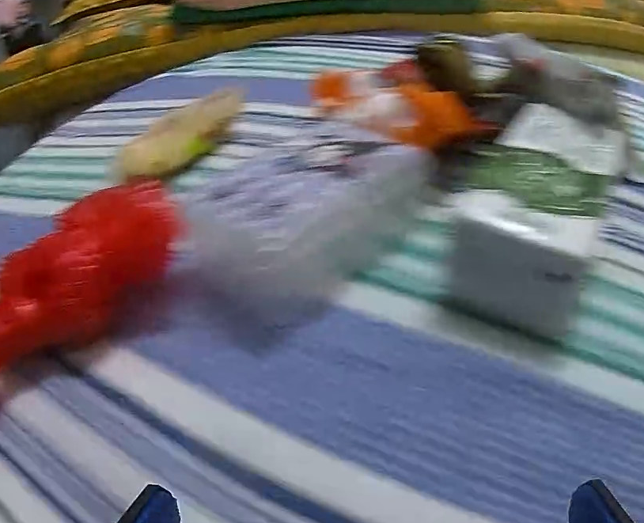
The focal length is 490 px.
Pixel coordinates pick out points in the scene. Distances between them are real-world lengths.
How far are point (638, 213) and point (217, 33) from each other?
1.321ft

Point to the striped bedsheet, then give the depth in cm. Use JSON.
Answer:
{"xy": [377, 399], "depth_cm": 14.1}

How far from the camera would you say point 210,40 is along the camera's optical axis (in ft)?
1.44

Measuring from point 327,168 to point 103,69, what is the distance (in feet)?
1.19

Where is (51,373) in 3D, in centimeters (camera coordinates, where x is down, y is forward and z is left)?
(3.7, 16.0, 10.3)

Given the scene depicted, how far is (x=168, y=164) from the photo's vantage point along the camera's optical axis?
0.24m

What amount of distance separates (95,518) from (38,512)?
0.075 ft

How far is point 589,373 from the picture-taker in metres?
0.14

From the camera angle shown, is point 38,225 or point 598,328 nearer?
point 598,328

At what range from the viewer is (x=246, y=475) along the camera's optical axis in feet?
0.41

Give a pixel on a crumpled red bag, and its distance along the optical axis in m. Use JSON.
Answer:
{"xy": [77, 280], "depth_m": 0.153}

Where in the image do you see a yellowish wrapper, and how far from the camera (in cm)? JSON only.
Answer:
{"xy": [179, 134], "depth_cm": 25.0}

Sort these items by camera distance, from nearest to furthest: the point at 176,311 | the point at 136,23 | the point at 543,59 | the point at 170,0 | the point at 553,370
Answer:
the point at 553,370 → the point at 176,311 → the point at 543,59 → the point at 136,23 → the point at 170,0

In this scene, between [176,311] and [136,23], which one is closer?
[176,311]

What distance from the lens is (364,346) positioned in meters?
0.16

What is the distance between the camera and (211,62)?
0.43 m

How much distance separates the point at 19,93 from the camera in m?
0.41

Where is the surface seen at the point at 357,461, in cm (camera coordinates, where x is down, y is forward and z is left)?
(5.5, 12.6, -0.9)

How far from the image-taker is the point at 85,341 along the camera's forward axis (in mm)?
170

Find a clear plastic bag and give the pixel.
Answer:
(290, 225)

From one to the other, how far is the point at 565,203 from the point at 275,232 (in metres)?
0.10
